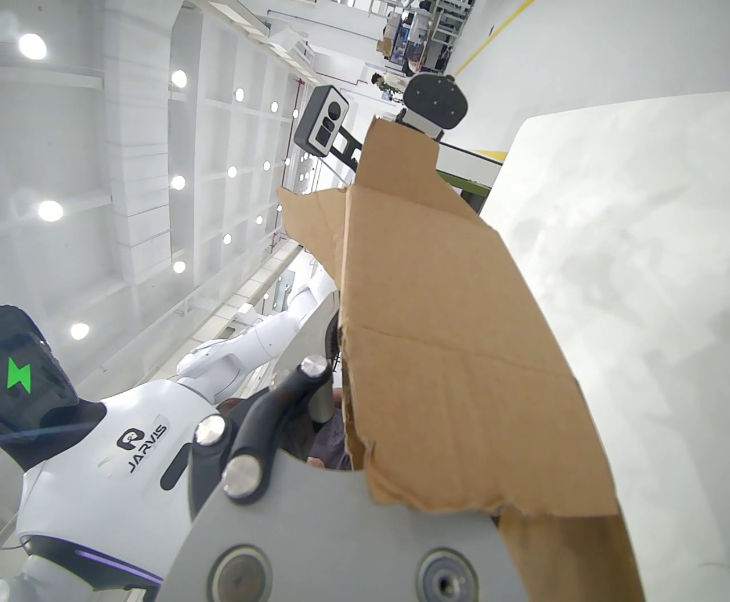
From the camera's viewpoint, the closer of the spot at pixel <63, 270> and the carton panel located at <443, 343> is the carton panel located at <443, 343>.
The Euclidean distance from the carton panel located at <443, 343> to the spot at pixel <398, 399> measures 2.1 cm.
The distance between the lens and the spot at pixel <398, 399> is 6.1 cm.
The spot at pixel <297, 321> has a depth from the camera of 59.9 cm.
The spot at pixel <583, 35> has a depth from the camera of 126.9 cm.
